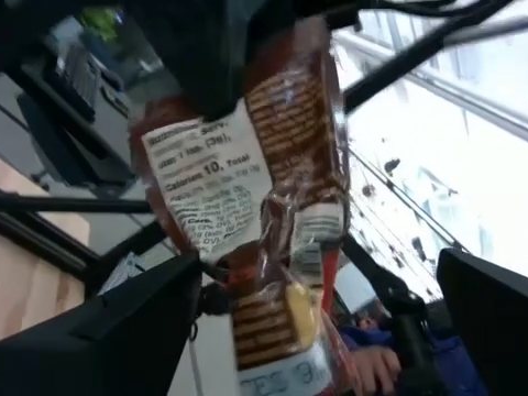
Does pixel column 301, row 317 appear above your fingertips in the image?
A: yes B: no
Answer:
B
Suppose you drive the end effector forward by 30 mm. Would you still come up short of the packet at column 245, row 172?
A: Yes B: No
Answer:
B
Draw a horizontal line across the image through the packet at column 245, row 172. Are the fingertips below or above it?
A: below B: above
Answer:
A
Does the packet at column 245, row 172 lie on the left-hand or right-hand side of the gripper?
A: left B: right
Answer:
A
